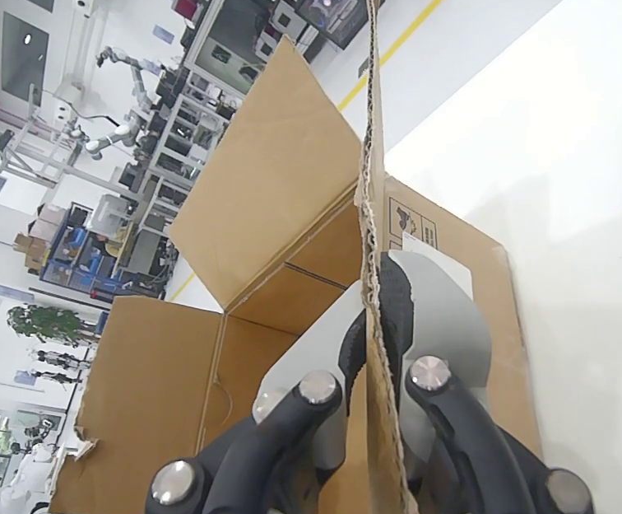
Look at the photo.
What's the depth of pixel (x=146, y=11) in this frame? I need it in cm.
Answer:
about 483.5 cm
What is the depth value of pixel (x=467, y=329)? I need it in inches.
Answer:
about 3.7 in
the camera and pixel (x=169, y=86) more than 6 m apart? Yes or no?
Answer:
no
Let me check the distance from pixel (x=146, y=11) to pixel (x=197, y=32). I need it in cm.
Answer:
about 206.6 cm
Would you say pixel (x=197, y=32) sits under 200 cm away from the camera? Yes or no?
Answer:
no
